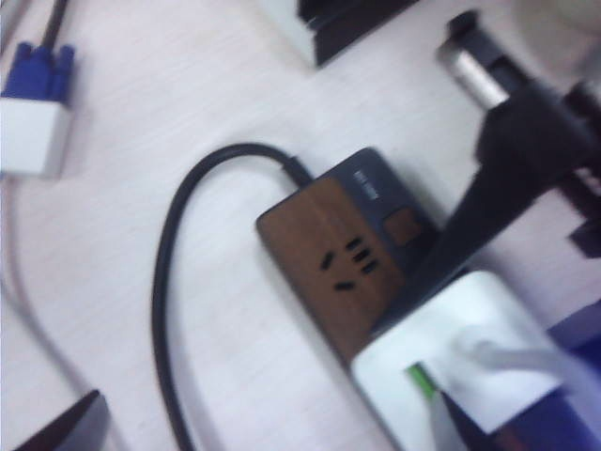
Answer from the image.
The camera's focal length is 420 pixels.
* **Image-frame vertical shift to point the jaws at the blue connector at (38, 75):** up
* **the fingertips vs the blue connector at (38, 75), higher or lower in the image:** lower
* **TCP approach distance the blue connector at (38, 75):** 18 centimeters
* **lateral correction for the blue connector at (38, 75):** left
